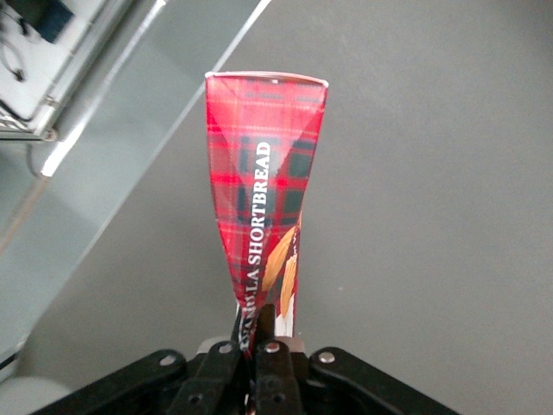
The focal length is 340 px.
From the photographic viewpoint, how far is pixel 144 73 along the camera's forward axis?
4.222 ft

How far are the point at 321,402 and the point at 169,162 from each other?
20.40 inches

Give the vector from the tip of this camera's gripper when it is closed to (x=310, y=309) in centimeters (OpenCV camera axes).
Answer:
(6.8, 11.9, 43.0)

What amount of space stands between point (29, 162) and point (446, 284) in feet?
5.274

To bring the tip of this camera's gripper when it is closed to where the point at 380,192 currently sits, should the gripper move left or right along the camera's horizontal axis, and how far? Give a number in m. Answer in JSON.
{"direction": "right", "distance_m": 0.177}

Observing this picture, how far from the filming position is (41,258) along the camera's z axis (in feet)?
4.872

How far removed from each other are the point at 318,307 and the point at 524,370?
0.372 metres

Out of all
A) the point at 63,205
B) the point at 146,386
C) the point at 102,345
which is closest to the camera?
the point at 146,386

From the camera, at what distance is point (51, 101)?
4.035ft

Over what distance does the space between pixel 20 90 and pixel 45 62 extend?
0.144 metres

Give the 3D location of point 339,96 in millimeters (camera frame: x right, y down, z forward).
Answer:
(94, -180, 521)

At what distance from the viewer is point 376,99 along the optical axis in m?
0.517

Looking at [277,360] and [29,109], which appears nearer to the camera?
[277,360]

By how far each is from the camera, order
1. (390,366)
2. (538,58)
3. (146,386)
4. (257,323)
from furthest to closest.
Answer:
(390,366) → (538,58) → (257,323) → (146,386)

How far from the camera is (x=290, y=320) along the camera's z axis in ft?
0.564

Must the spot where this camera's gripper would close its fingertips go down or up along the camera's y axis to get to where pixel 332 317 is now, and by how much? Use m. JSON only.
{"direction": "down", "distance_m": 0.135}

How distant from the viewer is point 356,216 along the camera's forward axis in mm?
554

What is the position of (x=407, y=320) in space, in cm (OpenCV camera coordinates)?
(22.3, 18.8, 58.0)

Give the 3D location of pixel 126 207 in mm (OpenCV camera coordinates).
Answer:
(-268, -9, 588)

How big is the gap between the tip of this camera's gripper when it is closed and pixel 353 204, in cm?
41.5

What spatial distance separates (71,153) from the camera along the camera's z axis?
138.2 centimetres

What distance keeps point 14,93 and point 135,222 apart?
1066mm

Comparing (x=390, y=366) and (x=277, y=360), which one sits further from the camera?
(x=390, y=366)

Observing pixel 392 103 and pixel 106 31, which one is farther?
pixel 106 31

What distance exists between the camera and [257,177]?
0.352ft

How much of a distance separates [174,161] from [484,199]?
508 millimetres

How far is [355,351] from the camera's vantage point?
0.601 meters
